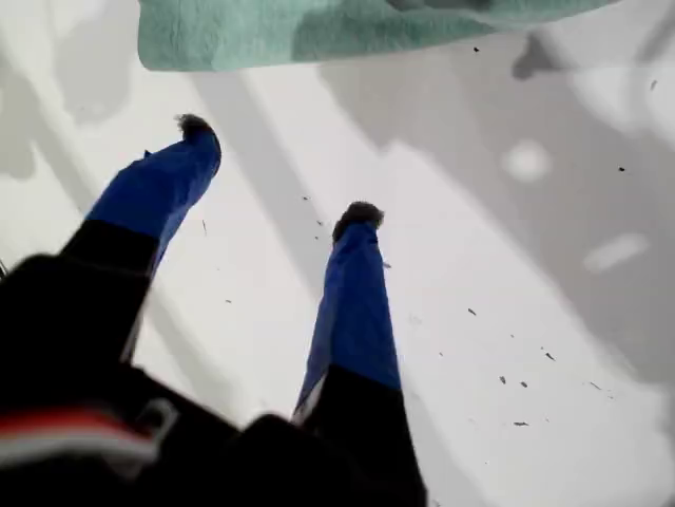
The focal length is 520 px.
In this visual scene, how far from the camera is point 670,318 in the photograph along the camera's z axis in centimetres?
18.1

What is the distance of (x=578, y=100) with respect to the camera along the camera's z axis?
15.5cm

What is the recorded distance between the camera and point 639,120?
149 millimetres

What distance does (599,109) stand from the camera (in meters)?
0.153

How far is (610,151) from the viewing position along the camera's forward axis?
158 millimetres

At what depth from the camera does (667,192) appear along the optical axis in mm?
157

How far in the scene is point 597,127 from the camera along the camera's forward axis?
0.156 metres

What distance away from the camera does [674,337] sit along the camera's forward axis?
18.4 centimetres
